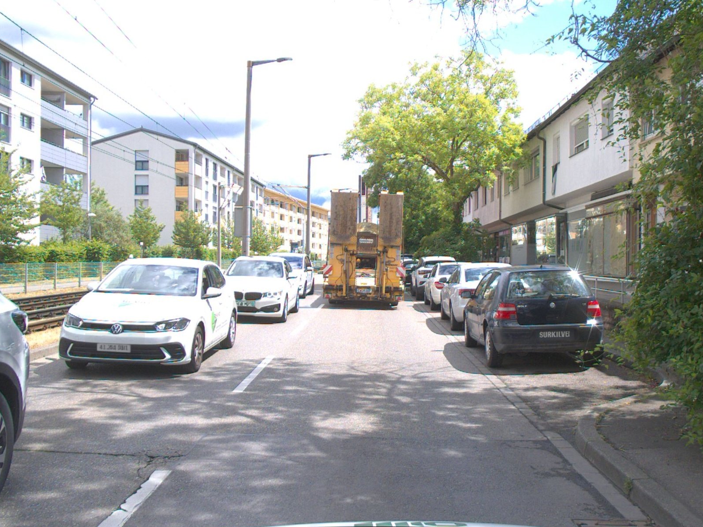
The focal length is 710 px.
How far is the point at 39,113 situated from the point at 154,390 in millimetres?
46061

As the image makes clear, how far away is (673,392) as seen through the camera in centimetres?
516

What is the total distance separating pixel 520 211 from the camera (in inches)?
1376

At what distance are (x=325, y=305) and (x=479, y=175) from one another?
46.3ft

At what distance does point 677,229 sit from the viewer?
237 inches

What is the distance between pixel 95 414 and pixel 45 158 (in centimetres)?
4767

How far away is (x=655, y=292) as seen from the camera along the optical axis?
5669mm

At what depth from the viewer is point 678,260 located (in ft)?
18.7

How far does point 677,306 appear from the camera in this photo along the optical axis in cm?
549

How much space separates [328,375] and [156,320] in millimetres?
2360

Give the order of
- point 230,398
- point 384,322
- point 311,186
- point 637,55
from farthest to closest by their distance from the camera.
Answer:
point 311,186 → point 384,322 → point 230,398 → point 637,55

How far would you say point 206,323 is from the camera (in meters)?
9.79

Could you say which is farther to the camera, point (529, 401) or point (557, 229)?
point (557, 229)

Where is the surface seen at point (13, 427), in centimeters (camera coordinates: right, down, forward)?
(-208, 96, 445)

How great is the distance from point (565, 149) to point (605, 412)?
21.8 meters

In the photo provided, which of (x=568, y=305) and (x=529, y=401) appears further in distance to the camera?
(x=568, y=305)

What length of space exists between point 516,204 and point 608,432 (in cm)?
3102

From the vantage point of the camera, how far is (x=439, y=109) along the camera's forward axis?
33.2m

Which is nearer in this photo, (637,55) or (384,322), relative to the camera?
(637,55)

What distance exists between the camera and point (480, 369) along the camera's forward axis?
34.0 ft

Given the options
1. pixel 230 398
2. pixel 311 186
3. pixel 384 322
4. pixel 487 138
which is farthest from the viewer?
pixel 311 186

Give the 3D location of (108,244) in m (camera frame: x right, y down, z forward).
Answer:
(-17.42, -1.31, 51.42)

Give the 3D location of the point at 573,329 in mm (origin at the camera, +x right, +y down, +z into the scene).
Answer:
(3141, 885, 9943)
